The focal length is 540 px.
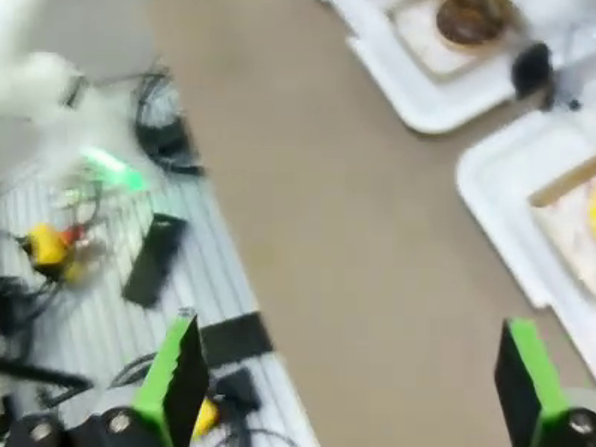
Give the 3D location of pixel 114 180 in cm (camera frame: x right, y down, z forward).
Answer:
(-31.2, -7.0, 88.3)

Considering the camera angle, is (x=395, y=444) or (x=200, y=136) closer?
(x=395, y=444)

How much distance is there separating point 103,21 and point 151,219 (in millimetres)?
1810

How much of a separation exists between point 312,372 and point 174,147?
48.2cm

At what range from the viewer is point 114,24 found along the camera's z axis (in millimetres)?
2238

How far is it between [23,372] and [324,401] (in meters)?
0.358

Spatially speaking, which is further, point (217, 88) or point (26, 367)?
point (217, 88)

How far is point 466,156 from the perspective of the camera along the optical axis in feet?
1.804

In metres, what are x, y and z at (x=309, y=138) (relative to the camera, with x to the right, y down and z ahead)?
(0.014, -0.103, 0.652)

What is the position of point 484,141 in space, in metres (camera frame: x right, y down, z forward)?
(0.198, -0.086, 0.548)

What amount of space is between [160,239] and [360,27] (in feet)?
1.429

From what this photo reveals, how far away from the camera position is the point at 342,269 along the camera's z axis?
577 mm

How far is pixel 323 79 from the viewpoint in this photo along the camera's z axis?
0.680 metres

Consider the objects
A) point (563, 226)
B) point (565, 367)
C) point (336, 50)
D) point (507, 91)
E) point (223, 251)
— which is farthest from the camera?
point (223, 251)

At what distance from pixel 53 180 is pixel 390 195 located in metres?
0.584

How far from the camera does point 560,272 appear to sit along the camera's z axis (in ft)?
1.613

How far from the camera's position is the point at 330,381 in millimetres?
535

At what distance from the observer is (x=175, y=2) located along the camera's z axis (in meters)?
0.838

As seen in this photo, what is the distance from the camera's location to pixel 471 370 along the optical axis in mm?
494

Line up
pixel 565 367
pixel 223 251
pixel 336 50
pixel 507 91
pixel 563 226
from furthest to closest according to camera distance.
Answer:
pixel 223 251 → pixel 336 50 → pixel 507 91 → pixel 563 226 → pixel 565 367

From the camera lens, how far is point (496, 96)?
563 millimetres

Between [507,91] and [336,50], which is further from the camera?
[336,50]

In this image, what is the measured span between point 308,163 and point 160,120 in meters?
0.377
